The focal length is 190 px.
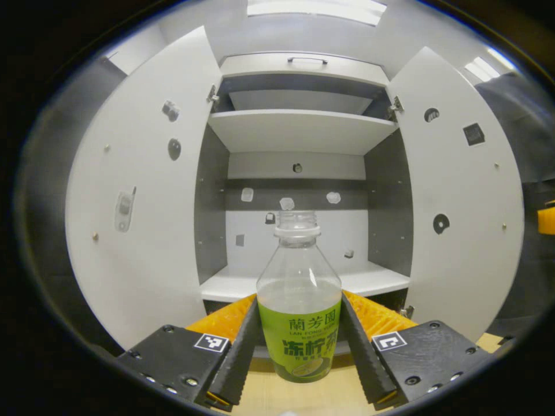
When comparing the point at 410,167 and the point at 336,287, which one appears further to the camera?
the point at 410,167

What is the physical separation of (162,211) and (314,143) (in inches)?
19.30

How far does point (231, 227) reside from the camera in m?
0.603

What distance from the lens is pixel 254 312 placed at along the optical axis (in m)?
0.110

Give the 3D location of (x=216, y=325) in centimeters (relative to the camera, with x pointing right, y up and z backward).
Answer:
(-4.2, -8.3, -9.0)

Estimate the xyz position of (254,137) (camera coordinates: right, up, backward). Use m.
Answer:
(-0.074, 0.238, -0.516)

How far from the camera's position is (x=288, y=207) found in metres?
0.607

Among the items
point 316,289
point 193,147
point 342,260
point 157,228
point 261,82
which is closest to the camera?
point 316,289

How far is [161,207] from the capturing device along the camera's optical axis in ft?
0.764

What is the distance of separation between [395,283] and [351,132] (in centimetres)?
46.4

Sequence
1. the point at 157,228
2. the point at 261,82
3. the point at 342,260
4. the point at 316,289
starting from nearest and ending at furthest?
the point at 316,289
the point at 157,228
the point at 261,82
the point at 342,260

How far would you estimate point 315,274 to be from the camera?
4.21 inches

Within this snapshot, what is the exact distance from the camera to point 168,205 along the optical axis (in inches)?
9.95

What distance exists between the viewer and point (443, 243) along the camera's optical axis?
226 millimetres

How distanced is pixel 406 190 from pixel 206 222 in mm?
499

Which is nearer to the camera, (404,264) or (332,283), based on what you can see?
(332,283)

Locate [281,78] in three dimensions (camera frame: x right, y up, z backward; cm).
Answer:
(-0.6, 41.0, -39.6)

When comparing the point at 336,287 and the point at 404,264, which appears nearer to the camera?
the point at 336,287

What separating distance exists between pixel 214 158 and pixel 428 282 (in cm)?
62.0

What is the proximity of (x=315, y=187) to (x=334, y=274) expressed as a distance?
0.525 m

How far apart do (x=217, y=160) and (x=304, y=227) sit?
0.467 meters

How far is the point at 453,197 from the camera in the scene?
20.6 cm

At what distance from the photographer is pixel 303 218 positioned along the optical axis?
119mm
